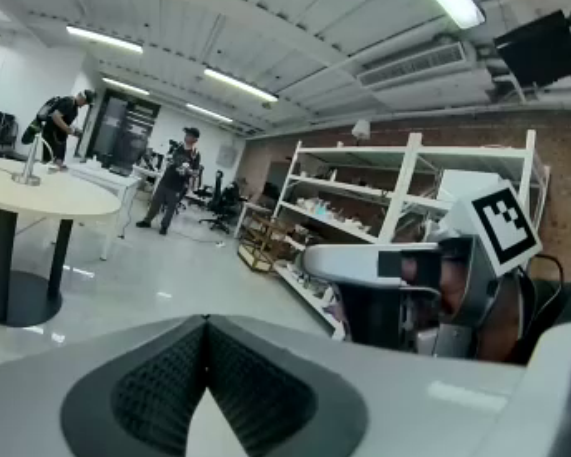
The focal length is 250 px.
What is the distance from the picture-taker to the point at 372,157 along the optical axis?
2906 mm

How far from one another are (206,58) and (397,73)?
3.043 m

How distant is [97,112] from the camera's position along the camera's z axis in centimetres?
438.8

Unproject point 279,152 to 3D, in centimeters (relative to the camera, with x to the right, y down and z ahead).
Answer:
(-8.9, -179.0, 580.7)

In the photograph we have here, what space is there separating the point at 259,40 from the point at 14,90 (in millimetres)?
5231

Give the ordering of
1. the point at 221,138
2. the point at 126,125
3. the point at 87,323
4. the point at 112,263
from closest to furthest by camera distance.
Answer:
the point at 87,323
the point at 112,263
the point at 126,125
the point at 221,138

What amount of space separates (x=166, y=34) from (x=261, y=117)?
124.32 inches

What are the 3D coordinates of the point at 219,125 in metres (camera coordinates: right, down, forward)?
(-1.487, -2.481, 5.534)

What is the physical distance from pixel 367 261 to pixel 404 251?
0.095ft

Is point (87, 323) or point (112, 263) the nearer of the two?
point (87, 323)

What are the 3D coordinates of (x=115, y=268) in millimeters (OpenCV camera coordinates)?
(-1525, 417, 1944)

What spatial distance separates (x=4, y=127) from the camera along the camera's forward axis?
8.629ft

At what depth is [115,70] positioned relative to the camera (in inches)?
162.38

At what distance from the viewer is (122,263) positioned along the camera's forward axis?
2080 millimetres

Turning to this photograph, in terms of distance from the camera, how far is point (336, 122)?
4.386 meters

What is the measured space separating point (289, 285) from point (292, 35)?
3.126 meters

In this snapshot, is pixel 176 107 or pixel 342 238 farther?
pixel 176 107

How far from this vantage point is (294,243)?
3.471 meters

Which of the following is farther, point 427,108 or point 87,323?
point 427,108

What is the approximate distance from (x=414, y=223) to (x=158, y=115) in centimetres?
533.1

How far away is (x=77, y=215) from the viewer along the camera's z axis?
776 mm

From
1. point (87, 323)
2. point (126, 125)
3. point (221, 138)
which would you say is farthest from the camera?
point (221, 138)

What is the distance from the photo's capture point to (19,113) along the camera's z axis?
288.0cm
